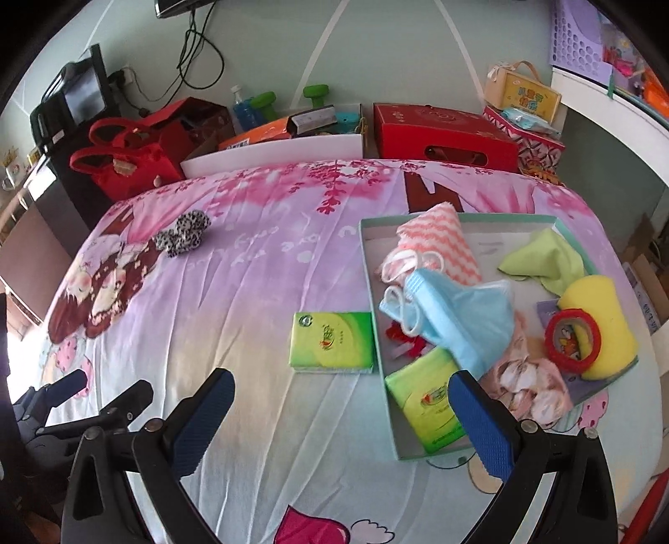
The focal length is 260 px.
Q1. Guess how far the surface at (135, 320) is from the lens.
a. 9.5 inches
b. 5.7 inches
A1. a

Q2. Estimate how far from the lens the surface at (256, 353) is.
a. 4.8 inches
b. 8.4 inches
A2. b

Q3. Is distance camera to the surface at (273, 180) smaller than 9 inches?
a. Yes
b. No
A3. b

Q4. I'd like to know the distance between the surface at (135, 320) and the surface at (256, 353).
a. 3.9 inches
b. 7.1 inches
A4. b

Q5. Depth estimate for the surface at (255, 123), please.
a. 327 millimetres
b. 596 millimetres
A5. b

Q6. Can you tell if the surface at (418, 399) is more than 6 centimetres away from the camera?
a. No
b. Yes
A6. b

